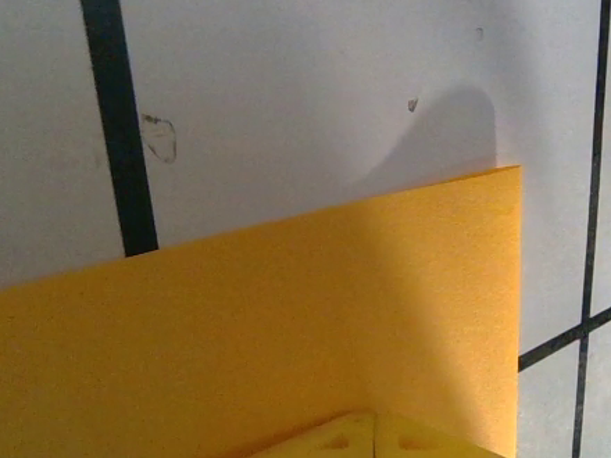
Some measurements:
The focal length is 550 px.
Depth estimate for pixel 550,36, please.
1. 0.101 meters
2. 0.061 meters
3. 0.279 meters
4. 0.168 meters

1.

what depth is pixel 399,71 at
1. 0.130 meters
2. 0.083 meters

2.

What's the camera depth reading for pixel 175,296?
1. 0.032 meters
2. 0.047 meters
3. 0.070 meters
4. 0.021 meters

3.

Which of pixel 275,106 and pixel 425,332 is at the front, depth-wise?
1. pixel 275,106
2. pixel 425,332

1.

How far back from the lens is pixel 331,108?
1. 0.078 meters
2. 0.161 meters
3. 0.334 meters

1.

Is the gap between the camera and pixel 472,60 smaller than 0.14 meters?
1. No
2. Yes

2.

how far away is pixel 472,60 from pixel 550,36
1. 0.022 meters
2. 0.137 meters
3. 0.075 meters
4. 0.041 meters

1.

